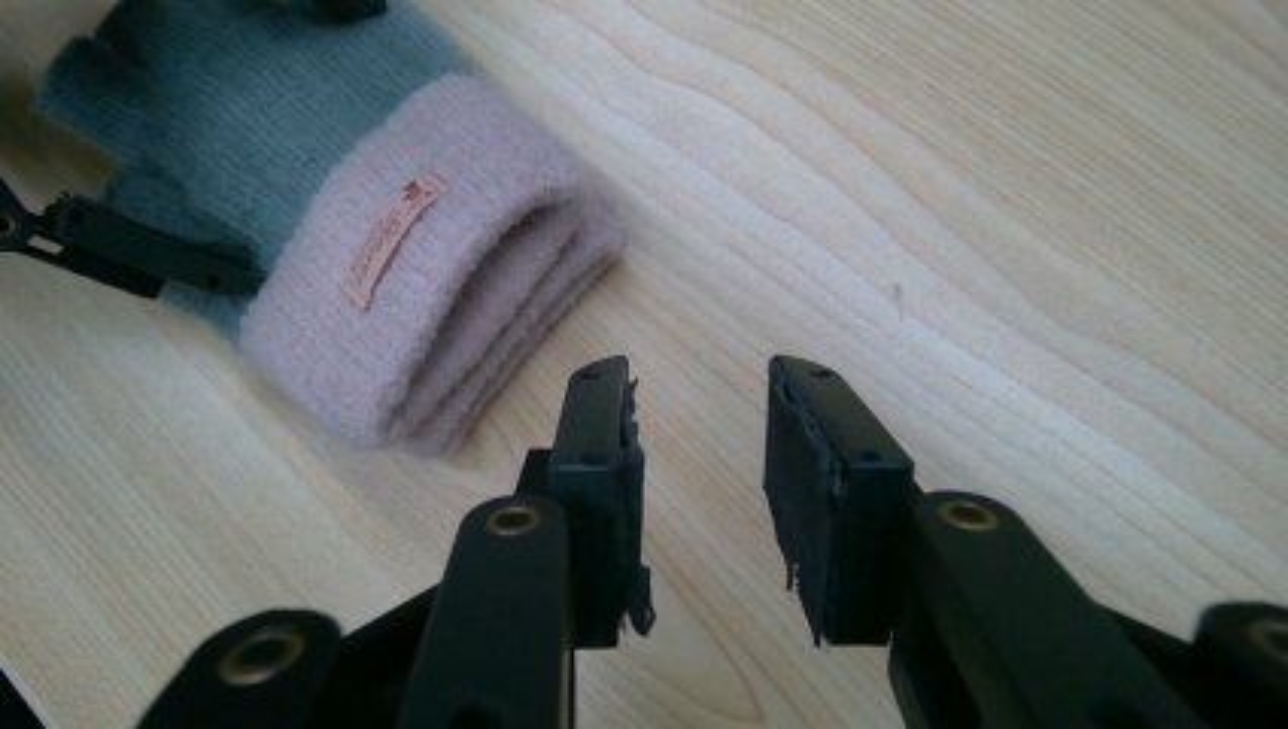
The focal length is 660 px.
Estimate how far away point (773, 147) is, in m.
0.181
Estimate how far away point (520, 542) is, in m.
0.066
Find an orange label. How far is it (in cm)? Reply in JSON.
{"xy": [423, 189], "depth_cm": 14.2}
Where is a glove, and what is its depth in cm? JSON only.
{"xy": [280, 119], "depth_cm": 17.3}
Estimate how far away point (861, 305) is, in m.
0.170
